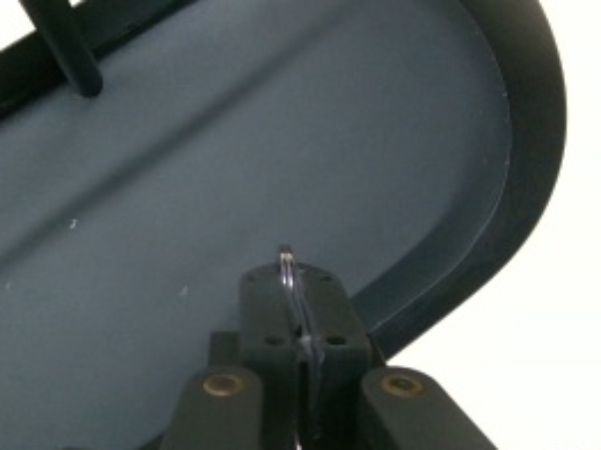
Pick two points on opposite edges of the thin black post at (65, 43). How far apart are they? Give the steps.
Real size ≈ 1.2 cm
Edge pixels: (52, 51), (83, 33)
Size in pixels = √((83 - 52)² + (51 - 33)²) = 36 px
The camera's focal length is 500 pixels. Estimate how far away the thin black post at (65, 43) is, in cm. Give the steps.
Distance = focal length × real size / size in pixels = 500 × 1.2 / 36 = 16.7 cm
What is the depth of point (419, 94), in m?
0.203
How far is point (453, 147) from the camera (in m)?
0.204
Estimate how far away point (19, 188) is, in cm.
18.2
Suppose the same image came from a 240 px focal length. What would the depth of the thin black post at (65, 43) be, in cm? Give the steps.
Distance = focal length × real size / size in pixels = 240 × 1.2 / 36 = 8.0 cm
